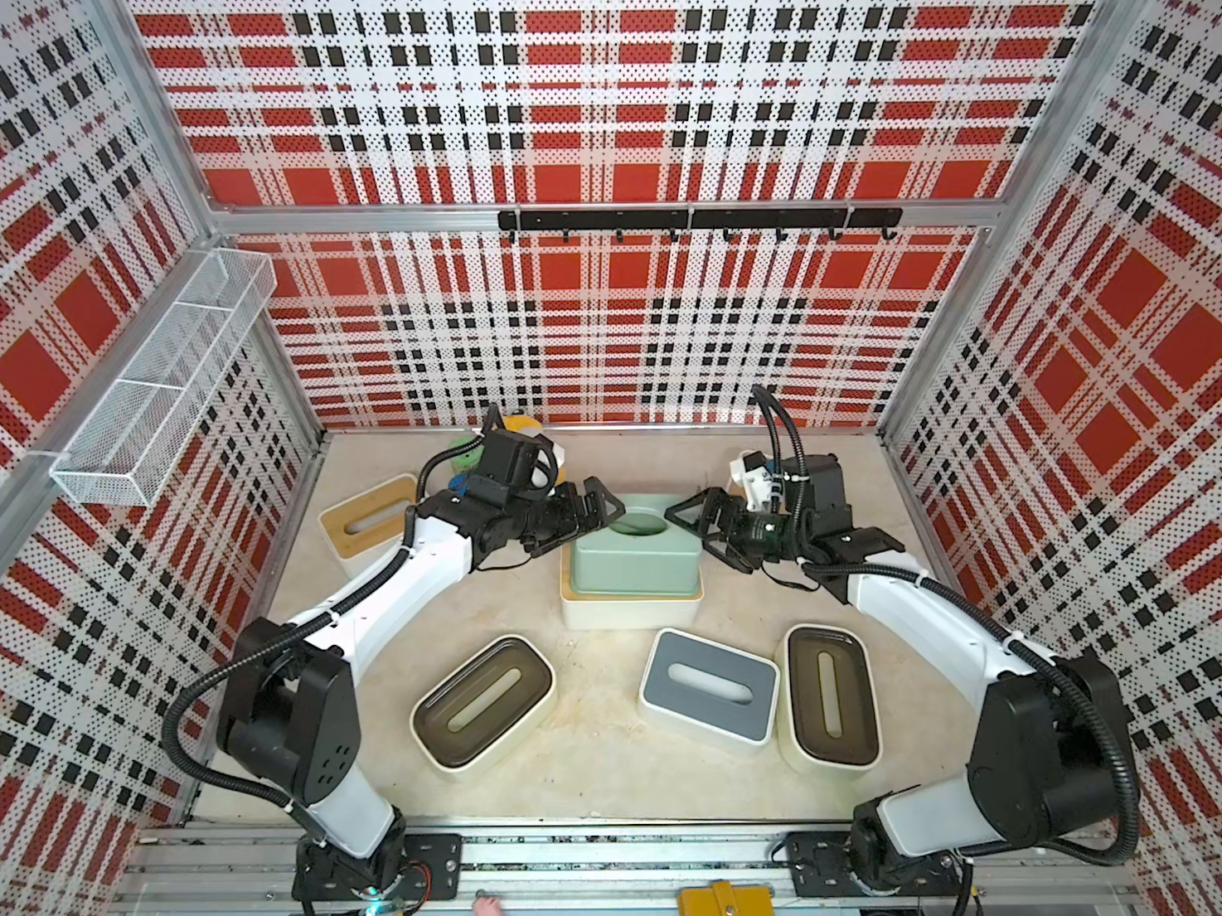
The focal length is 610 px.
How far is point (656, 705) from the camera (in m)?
0.822
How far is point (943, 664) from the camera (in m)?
0.513
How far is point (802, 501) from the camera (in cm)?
67.2
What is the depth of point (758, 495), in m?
0.791
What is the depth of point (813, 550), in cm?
65.4
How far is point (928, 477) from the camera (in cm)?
114.8
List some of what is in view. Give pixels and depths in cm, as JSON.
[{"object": "white box grey lid", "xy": [693, 689], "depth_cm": 87.4}]
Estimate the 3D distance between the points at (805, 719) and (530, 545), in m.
0.432
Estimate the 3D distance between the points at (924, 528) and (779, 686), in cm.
51.9
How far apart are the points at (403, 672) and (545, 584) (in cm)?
26.1
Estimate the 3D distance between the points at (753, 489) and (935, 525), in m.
0.559
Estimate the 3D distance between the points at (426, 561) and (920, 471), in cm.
101.7
